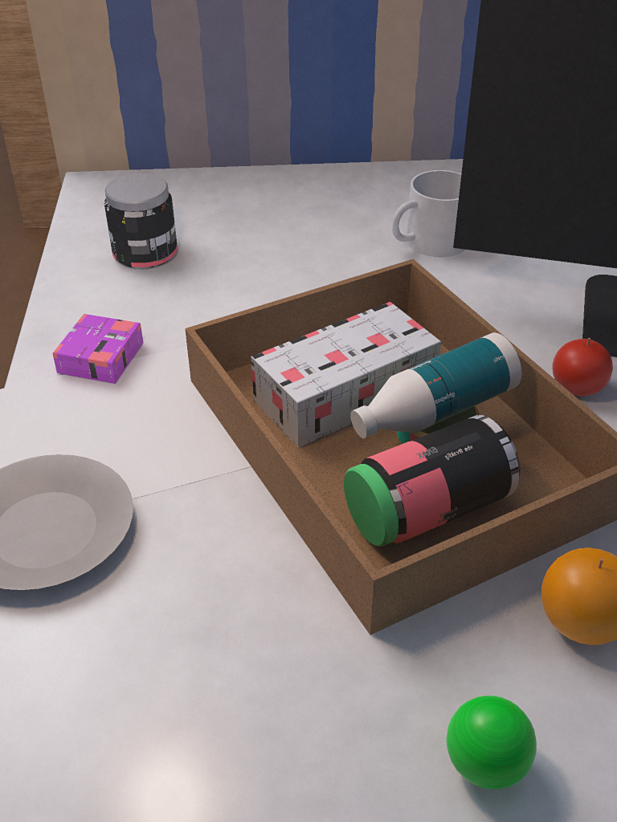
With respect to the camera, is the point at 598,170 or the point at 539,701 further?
the point at 598,170

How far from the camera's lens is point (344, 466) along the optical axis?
3.178 feet

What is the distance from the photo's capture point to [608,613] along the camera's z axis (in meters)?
0.760

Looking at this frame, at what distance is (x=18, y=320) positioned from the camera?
2714mm

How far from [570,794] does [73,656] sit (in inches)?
16.47

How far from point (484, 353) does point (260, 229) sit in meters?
0.508

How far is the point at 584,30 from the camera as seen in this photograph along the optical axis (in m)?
0.962

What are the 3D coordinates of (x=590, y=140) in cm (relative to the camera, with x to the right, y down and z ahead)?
(31.2, -30.0, 103.3)

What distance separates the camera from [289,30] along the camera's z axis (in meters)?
1.357

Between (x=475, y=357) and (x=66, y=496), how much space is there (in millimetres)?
434

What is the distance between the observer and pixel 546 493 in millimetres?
939

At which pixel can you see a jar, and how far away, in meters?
(140, 220), 1.210 meters

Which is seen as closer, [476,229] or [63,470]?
[63,470]

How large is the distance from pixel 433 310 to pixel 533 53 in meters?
0.302

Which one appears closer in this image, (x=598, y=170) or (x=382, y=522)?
(x=382, y=522)

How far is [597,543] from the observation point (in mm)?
894

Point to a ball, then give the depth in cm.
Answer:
(491, 742), 67.2 cm

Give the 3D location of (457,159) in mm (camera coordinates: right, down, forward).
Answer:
(240, -406, 1507)

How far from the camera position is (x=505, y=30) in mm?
982
